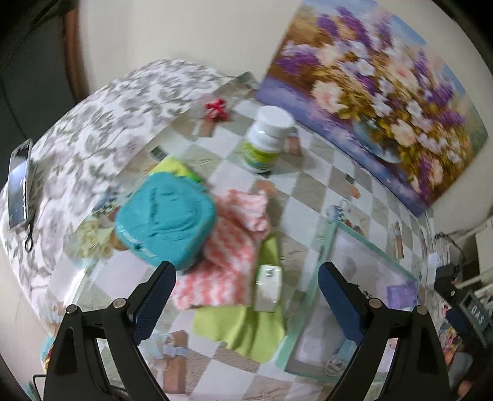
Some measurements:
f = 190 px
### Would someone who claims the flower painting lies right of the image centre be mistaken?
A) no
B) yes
A

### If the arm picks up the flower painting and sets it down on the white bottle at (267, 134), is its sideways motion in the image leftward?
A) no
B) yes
B

